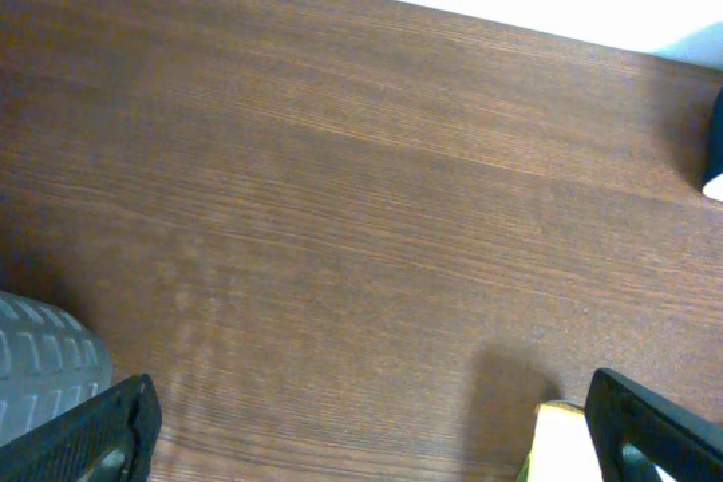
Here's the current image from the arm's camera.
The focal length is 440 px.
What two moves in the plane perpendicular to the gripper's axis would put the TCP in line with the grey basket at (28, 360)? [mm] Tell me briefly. You'd move 181 millimetres to the left and 82 millimetres down.
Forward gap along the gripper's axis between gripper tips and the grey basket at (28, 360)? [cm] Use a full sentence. Projected onto the approach axis, the distance from the fingertips to the grey basket at (28, 360) comes to 10.3 centimetres.
